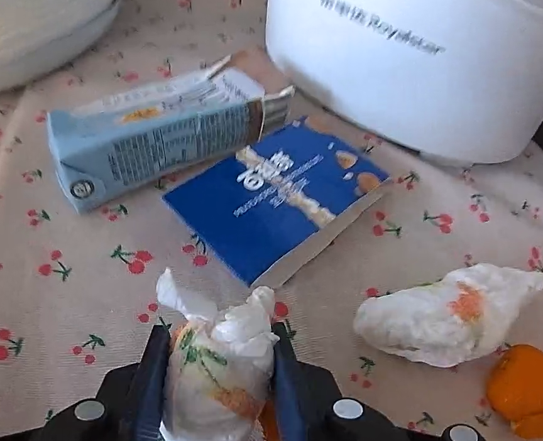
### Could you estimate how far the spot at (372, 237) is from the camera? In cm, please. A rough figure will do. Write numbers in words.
Eighteen centimetres

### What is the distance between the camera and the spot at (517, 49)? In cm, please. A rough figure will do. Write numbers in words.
Fifteen centimetres

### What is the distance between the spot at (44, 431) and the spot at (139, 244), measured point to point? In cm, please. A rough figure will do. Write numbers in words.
Eleven centimetres

